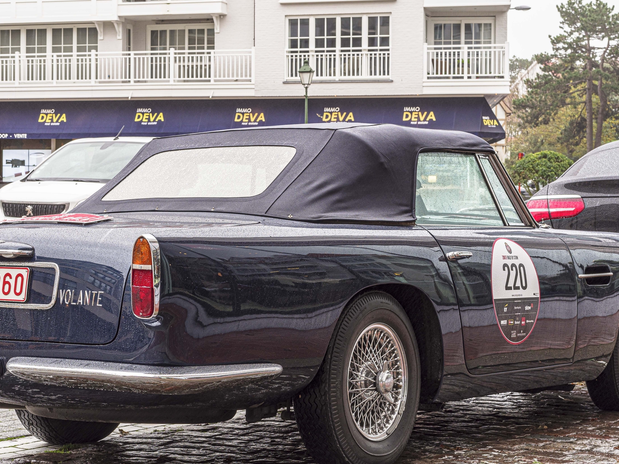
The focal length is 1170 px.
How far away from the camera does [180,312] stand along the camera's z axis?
13.6 feet

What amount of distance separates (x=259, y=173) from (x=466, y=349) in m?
1.24

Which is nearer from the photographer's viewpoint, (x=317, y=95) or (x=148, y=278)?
(x=148, y=278)

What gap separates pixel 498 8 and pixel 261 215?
36.6 m

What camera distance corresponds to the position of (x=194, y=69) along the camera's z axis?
41387 mm

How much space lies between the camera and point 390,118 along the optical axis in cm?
3944

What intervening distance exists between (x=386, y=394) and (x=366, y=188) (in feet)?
3.05

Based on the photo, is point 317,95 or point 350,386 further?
point 317,95

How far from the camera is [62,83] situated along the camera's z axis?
137 ft

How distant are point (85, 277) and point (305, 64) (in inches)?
1216

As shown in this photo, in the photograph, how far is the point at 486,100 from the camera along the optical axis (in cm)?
4046

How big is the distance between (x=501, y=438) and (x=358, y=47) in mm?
35208

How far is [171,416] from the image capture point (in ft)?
14.3

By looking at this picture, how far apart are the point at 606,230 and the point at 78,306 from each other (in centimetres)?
523

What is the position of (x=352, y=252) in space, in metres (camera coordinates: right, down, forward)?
(0.18, 0.08, 4.79)

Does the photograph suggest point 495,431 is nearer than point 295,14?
Yes

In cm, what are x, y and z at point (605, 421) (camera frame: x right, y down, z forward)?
(165, 106, 660)

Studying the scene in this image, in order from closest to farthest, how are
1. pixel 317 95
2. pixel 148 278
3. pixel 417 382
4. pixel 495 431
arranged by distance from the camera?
pixel 148 278 < pixel 417 382 < pixel 495 431 < pixel 317 95

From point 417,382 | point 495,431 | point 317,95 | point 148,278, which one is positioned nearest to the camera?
point 148,278

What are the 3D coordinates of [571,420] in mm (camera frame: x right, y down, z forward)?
(1483, 1067, 6680)

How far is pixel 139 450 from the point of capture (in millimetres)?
5664

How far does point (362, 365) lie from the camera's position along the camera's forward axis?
489cm

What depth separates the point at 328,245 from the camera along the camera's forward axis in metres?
4.71
